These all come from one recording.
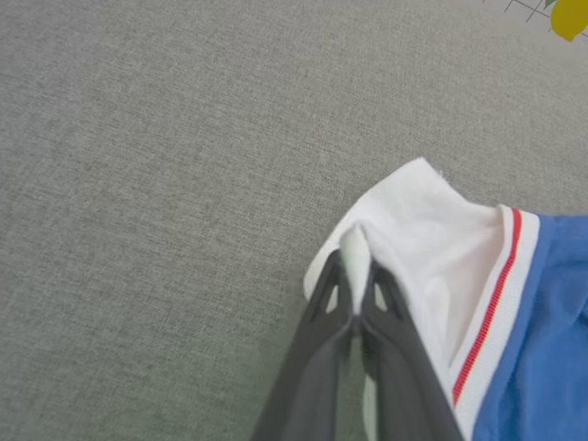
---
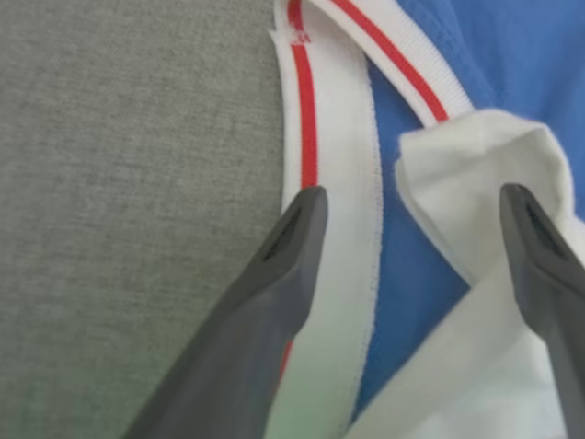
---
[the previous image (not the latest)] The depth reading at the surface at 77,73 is 7 inches.
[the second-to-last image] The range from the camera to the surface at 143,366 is 5 inches.
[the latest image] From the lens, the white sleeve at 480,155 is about 4 inches away.
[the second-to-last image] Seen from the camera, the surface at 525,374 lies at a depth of 5 inches.
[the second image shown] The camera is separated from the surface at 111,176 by 5 inches.
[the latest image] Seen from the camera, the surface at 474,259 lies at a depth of 4 inches.
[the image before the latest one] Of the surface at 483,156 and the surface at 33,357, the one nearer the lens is the surface at 33,357.
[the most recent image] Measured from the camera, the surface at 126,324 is 4 inches away.
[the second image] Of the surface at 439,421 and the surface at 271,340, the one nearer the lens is the surface at 271,340.
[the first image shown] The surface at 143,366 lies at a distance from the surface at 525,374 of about 5 inches.
